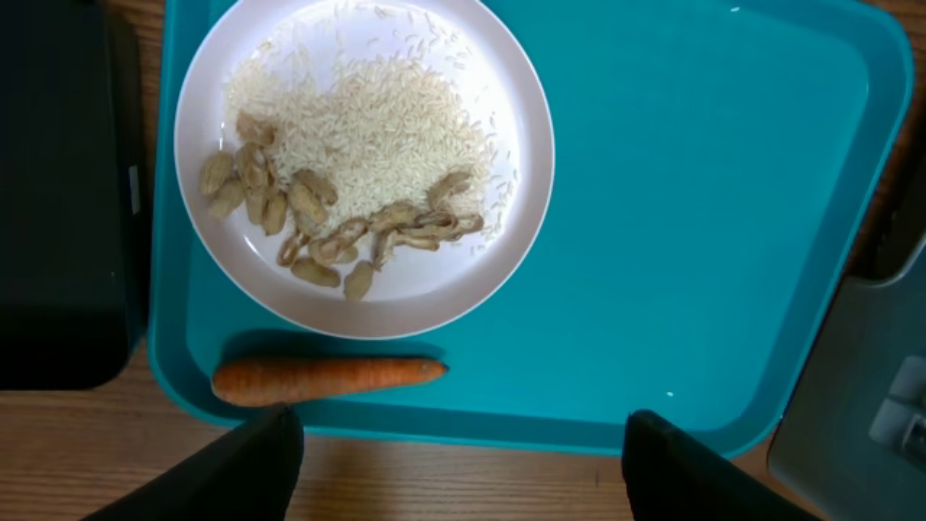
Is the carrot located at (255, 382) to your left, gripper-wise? Yes.
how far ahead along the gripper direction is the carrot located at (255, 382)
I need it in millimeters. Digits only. 127
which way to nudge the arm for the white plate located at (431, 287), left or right left
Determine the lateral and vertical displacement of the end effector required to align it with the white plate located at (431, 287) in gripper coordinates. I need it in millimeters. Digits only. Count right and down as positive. [-19, 62]
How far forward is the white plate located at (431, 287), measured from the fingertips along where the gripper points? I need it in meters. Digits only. 0.169
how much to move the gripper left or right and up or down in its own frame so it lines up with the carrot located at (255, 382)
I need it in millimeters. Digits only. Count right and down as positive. [-112, 97]
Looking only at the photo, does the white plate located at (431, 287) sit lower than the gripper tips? No.
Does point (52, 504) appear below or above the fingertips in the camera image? Below.
